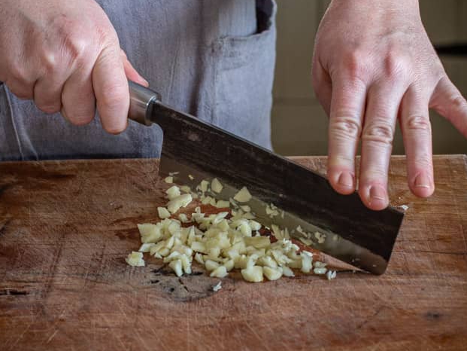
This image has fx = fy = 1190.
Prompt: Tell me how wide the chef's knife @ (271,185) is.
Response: around 4.1 cm

